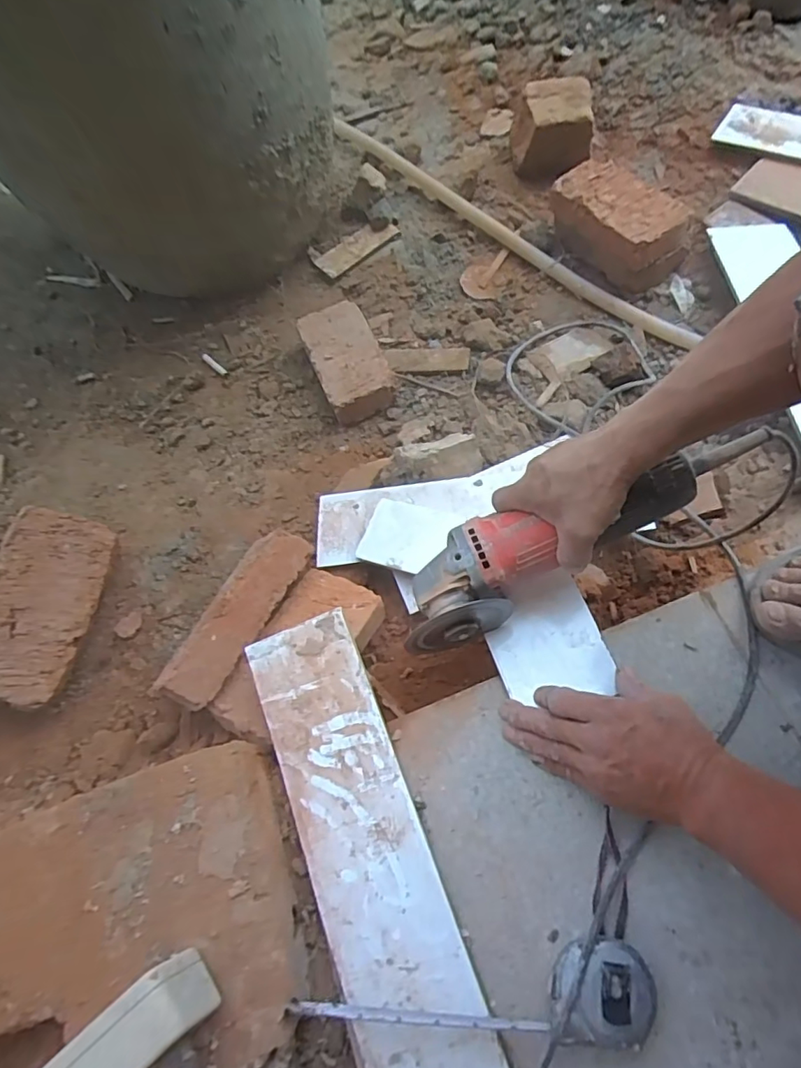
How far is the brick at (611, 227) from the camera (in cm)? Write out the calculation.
Edges: (552, 186), (679, 265)
Real size ≈ 21.9 cm
Apparent size = √((679 − 552)² + (265 − 186)²) = 150 px
Focal length ≈ 560 px
Depth = focal length × real size / apparent size = 560 × 21.9 / 150 = 81.8 cm
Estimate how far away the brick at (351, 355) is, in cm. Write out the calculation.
Edges: (321, 309), (375, 415)
Real size ≈ 16.5 cm
Apparent size = √((375 − 321)² + (415 − 309)²) = 119 px
Depth = focal length × real size / apparent size = 560 × 16.5 / 119 = 77.6 cm
